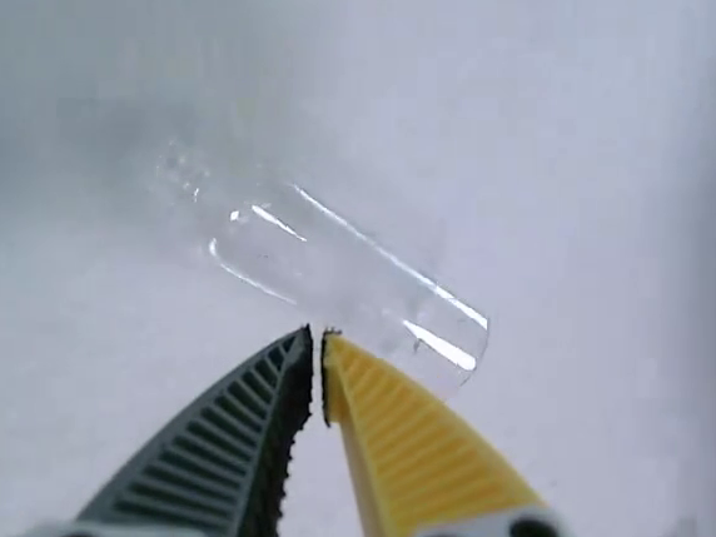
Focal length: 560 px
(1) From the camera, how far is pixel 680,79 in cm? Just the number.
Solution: 31.6
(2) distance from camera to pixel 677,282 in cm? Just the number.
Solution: 30.9
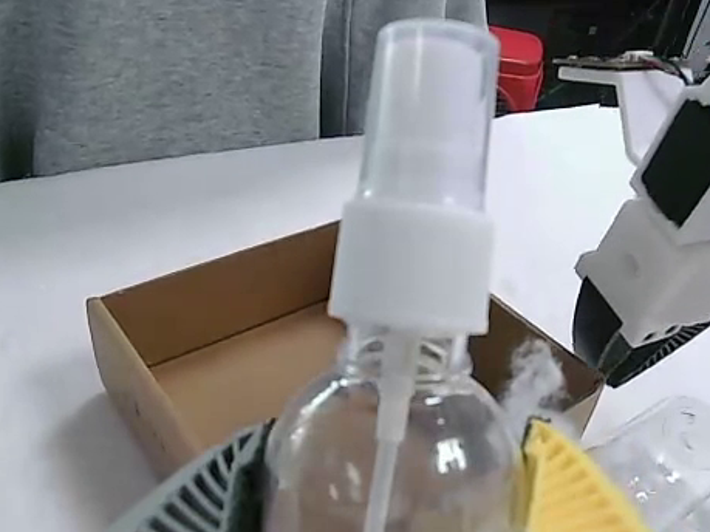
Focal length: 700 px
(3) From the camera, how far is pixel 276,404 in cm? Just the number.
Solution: 32.2
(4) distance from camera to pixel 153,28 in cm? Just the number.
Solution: 44.6
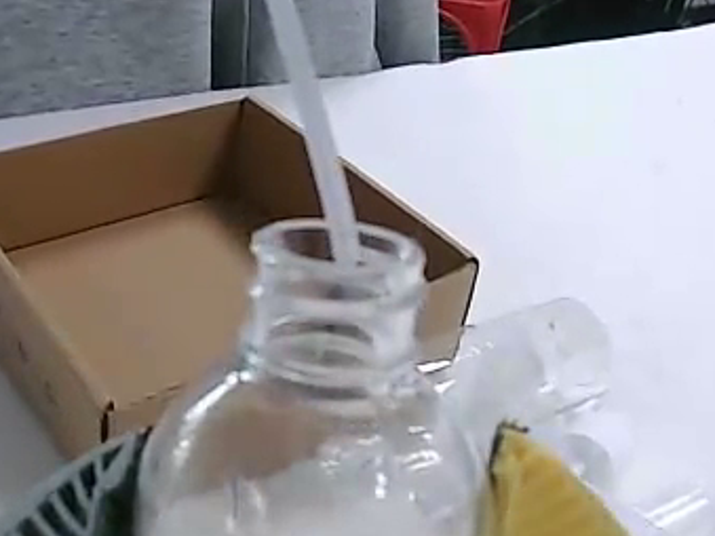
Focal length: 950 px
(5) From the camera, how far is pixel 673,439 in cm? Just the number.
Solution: 36.7
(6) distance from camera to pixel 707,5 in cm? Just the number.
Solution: 221.3
